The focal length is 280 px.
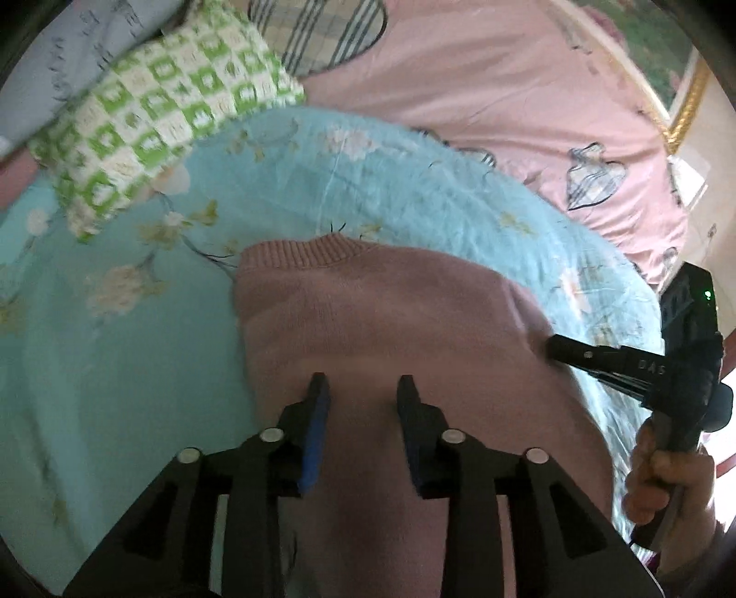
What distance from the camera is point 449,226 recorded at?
331mm

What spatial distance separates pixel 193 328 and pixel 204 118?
27.1 centimetres

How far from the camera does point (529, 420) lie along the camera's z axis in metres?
0.145

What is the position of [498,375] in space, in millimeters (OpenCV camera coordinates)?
(88, 44, 167)

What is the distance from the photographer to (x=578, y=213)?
495mm

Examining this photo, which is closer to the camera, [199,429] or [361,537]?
[361,537]

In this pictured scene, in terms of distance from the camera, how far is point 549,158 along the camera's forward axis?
403mm

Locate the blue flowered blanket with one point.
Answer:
(115, 368)

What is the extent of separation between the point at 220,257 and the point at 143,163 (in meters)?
0.165

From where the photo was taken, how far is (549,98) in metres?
0.288

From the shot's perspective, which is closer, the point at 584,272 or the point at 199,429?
the point at 199,429

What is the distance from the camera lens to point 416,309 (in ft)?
0.630

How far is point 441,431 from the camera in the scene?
8.5 centimetres

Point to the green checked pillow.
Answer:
[152,124]

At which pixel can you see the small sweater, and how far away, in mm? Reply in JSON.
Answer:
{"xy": [391, 331], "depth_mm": 177}

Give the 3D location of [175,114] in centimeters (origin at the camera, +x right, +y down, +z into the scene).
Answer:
(-21.9, -22.4, 21.5)

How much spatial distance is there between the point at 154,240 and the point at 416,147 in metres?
0.374

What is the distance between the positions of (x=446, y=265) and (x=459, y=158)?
301 mm

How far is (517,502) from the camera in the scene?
0.057m

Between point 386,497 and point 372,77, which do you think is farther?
point 372,77
